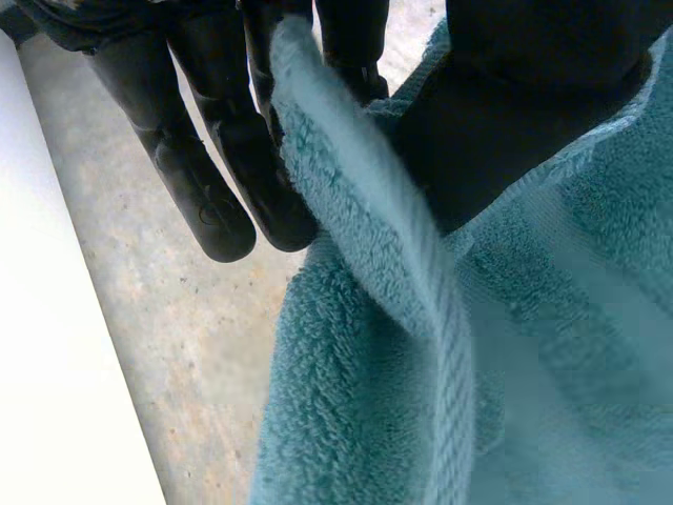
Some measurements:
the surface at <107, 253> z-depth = 70.9 cm
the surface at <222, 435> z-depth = 57.8 cm
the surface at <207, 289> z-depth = 64.9 cm
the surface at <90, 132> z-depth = 79.4 cm
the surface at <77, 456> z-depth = 51.3 cm
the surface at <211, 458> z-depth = 57.0 cm
